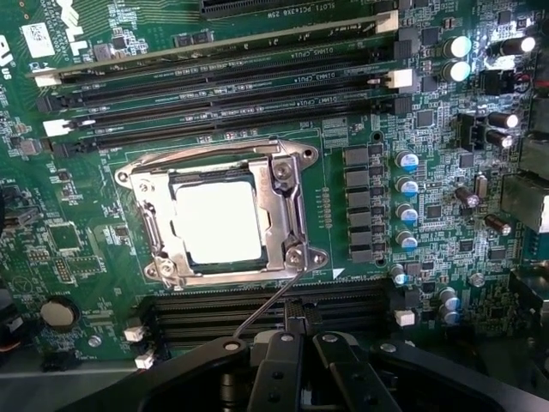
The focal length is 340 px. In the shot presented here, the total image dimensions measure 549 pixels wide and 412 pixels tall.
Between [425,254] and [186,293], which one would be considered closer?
[425,254]

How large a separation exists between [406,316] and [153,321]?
0.140 metres

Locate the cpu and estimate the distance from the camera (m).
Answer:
(216, 221), 0.170 m

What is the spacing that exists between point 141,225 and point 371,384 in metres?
0.144

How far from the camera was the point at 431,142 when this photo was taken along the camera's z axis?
0.511 feet

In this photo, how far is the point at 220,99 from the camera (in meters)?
0.153

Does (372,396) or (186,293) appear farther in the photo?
(186,293)

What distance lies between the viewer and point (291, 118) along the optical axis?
15.2 centimetres

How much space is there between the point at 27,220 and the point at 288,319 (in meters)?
0.147

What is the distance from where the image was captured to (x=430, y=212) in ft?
0.549

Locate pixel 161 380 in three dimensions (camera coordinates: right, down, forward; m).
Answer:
(-0.028, 0.042, 0.082)

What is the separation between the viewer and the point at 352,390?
0.250 feet

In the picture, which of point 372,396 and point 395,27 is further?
point 395,27

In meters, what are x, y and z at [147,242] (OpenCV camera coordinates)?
(-0.068, 0.018, 0.183)

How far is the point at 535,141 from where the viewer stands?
0.144m

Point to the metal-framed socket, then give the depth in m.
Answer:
[286, 206], 0.165 m

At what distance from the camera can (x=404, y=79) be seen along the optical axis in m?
0.129

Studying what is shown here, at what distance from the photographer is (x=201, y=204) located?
16.7 cm
